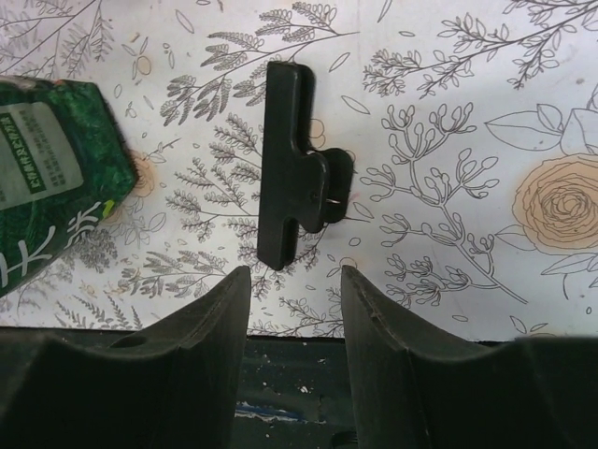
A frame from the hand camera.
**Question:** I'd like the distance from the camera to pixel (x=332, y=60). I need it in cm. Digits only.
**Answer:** 15.3

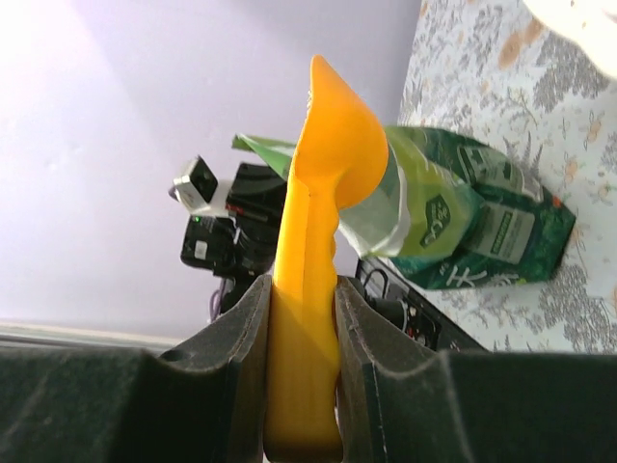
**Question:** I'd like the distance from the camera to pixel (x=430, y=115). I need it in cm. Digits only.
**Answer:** 64.9

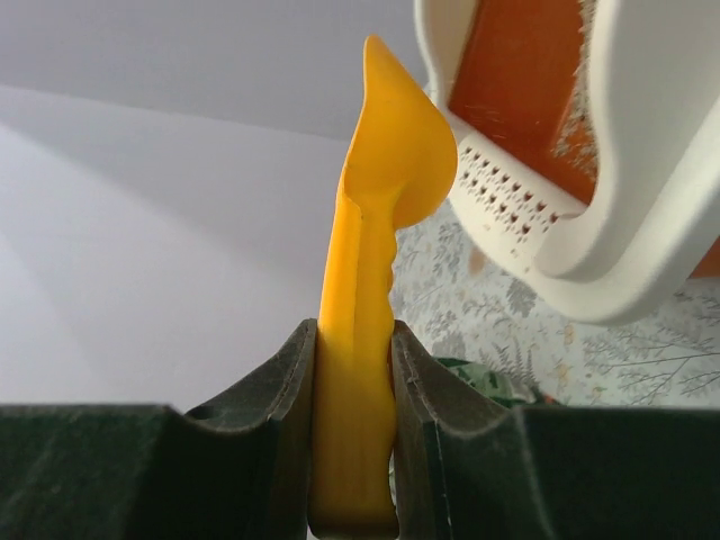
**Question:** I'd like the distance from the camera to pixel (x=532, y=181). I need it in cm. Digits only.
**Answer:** 28.7

